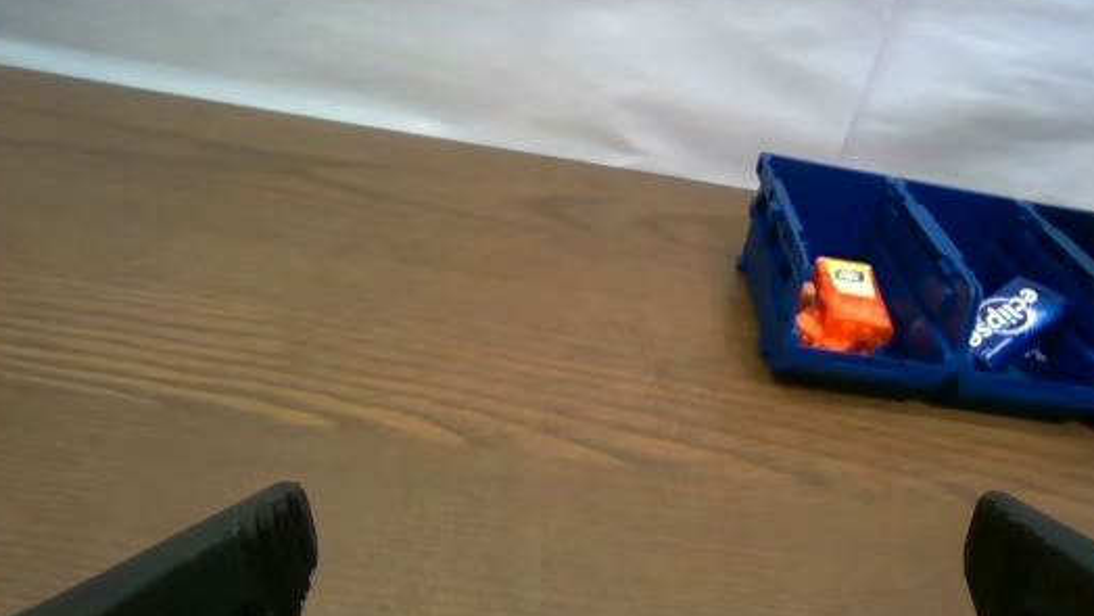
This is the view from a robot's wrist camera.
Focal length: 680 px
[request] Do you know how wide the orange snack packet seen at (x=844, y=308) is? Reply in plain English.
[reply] Roughly 0.051 metres.
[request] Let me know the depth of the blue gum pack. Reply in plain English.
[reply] Close to 0.404 metres.
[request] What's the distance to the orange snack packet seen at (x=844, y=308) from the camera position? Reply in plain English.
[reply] Estimated at 0.392 metres.
